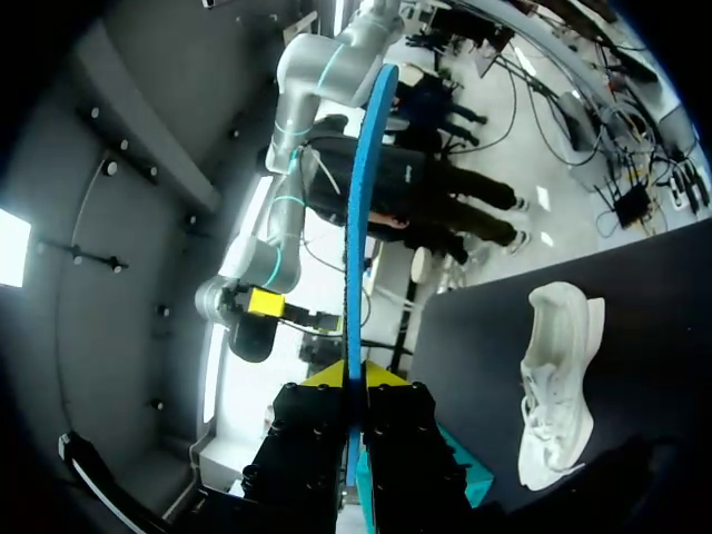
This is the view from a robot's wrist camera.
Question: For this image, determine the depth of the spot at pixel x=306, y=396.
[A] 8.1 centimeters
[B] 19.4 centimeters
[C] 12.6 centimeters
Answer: [A] 8.1 centimeters

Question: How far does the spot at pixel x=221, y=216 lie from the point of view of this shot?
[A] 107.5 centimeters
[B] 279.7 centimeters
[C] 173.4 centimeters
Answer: [B] 279.7 centimeters

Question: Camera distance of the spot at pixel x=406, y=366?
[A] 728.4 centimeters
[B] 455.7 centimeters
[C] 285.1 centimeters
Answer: [C] 285.1 centimeters

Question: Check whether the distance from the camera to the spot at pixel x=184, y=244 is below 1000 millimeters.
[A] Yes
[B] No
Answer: [B] No

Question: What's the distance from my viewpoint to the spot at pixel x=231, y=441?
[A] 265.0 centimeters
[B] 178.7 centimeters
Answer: [A] 265.0 centimeters

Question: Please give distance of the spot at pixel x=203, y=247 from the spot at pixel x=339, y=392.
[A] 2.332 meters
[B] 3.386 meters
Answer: [B] 3.386 meters

